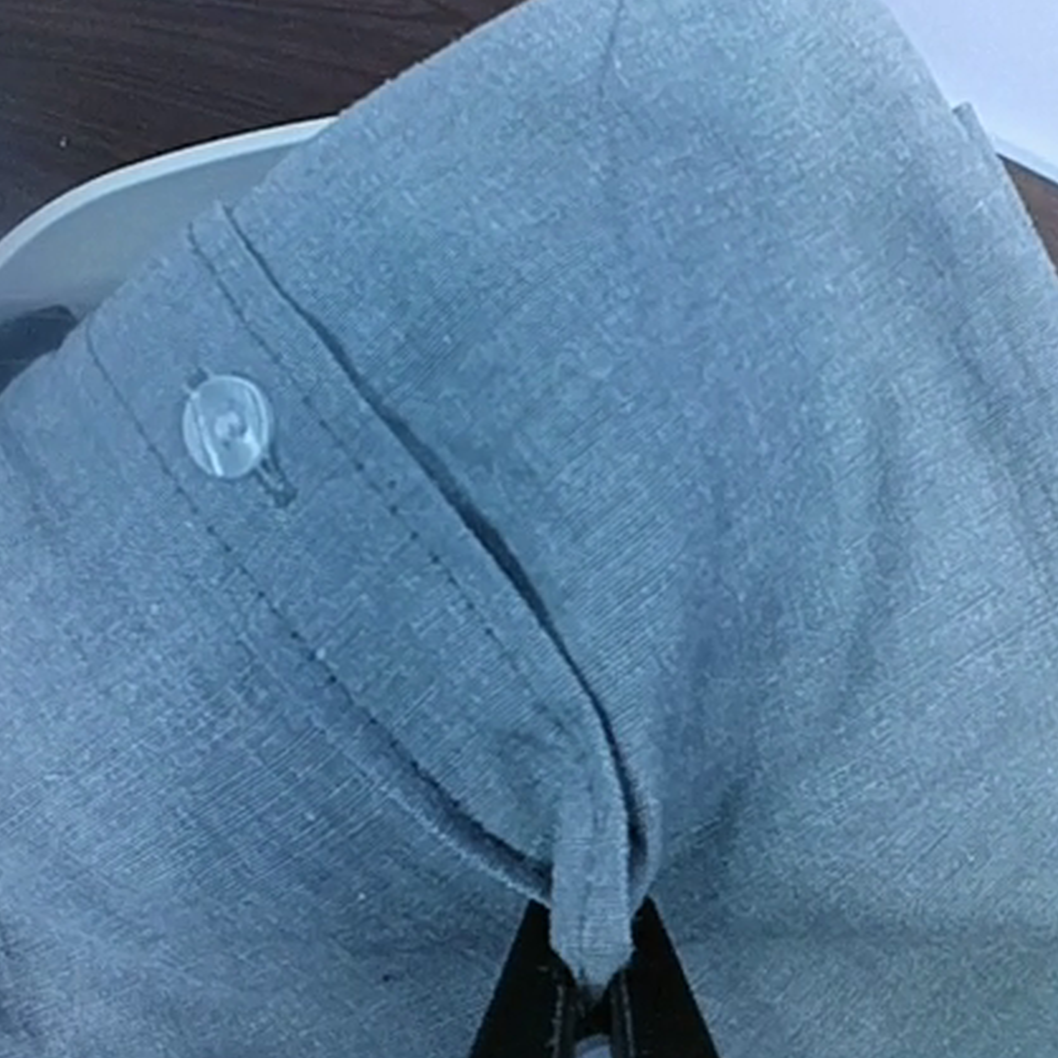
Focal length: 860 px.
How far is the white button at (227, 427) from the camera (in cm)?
10.1
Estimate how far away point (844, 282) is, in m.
0.102
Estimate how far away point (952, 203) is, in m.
0.101
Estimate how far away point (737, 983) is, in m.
0.102
